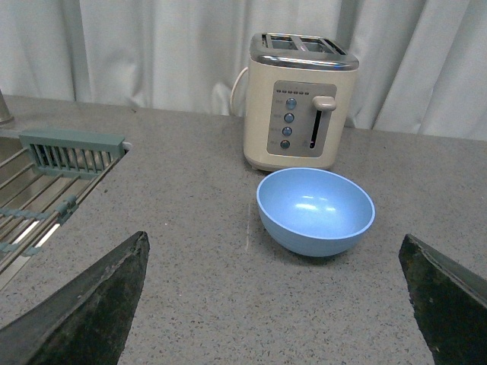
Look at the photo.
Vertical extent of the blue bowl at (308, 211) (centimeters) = 5.8
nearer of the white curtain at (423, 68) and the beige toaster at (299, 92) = beige toaster
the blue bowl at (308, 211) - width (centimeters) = 13.1
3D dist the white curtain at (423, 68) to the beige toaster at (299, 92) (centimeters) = 35.6
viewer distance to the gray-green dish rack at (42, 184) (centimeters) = 58.9
